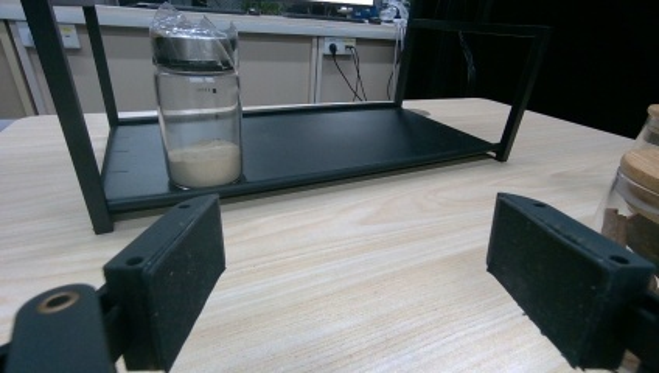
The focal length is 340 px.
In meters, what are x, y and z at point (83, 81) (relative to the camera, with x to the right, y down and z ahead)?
(-0.992, -0.424, 1.347)

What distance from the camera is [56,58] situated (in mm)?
167

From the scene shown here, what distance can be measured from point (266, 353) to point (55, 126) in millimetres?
407

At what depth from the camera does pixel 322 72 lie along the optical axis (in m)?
1.724

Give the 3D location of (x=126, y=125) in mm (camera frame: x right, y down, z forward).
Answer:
(-223, -68, 368)

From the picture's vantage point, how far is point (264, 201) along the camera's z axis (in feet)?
0.873

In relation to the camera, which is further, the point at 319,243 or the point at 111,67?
the point at 111,67

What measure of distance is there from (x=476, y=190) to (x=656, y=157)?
0.533ft

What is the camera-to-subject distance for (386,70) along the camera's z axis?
6.077 feet

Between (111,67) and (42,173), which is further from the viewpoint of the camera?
(111,67)

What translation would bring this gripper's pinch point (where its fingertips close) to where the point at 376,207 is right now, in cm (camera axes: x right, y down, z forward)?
(2.8, 0.9, 15.6)

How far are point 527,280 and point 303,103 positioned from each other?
1.772 meters

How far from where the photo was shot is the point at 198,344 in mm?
149

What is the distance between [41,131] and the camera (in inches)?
14.72

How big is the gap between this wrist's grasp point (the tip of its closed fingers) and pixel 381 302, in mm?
87

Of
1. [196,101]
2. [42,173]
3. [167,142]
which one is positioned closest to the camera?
[196,101]

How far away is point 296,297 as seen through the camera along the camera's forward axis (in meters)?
0.178

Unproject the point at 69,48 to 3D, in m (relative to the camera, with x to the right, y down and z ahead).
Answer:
(-0.997, -0.529, 1.282)

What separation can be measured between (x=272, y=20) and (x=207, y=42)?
4.922 feet

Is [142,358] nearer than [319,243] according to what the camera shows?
Yes

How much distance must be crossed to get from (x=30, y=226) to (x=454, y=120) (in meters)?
0.530

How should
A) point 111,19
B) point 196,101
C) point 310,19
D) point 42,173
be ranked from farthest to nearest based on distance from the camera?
point 310,19 → point 111,19 → point 42,173 → point 196,101

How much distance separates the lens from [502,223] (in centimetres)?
8.2

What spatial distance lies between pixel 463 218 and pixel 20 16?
1.632 metres

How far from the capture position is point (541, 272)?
0.069m

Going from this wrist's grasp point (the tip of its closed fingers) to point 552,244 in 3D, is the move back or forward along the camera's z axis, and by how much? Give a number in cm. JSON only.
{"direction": "back", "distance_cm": 4.9}

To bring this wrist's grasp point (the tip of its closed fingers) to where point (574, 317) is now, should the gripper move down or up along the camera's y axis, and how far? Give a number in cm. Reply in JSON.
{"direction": "down", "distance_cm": 1.6}
